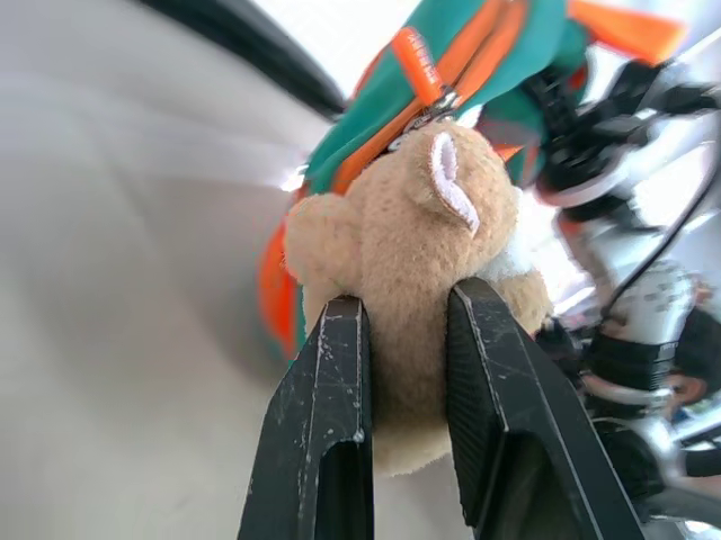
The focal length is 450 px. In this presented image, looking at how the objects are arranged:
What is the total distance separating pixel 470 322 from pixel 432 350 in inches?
0.51

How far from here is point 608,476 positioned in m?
0.055

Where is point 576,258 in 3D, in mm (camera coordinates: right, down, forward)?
(158, -10, 324)

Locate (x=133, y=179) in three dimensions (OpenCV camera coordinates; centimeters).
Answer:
(-12.0, -4.9, 23.4)

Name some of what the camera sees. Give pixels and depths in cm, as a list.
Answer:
- tan plush toy [417,248]: 8.4 cm

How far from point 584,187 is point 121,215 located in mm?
257

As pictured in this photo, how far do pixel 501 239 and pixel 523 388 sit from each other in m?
0.038

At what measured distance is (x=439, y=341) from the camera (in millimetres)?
82

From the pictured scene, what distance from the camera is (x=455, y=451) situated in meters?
0.076

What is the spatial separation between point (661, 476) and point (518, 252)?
0.316 metres

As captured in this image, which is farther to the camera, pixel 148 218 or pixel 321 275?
pixel 148 218

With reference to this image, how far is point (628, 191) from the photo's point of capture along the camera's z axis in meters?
0.286

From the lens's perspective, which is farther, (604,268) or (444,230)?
(604,268)

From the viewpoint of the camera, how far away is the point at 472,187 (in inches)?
3.49

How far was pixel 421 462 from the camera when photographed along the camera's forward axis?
8.8cm

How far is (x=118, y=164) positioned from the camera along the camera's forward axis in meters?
0.232

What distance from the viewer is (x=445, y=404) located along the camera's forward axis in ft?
0.268

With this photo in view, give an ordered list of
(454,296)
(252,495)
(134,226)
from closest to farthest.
(252,495), (454,296), (134,226)
